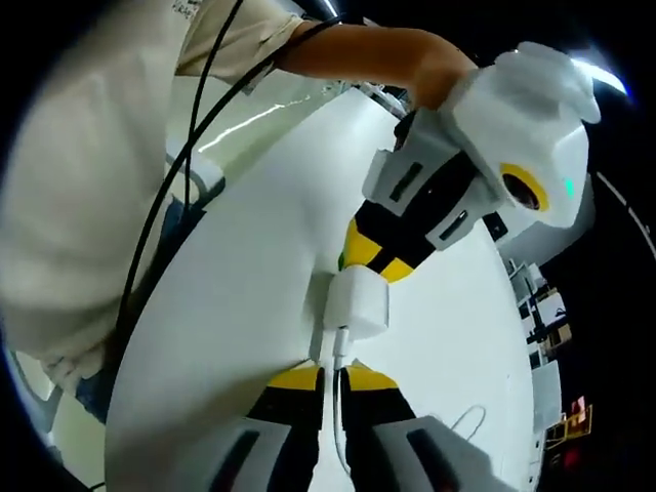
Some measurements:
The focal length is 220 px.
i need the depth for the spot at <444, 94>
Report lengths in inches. 3.3 in, roughly.
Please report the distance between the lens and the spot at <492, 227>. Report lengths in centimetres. The spot at <492, 227> sits about 208.1 cm away.
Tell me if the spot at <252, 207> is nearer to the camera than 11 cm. no
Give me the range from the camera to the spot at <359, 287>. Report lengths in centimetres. Around 13.5 cm.
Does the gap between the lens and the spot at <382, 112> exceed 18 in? yes
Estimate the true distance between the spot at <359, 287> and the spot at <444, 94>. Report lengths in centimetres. About 13.2 cm apart.
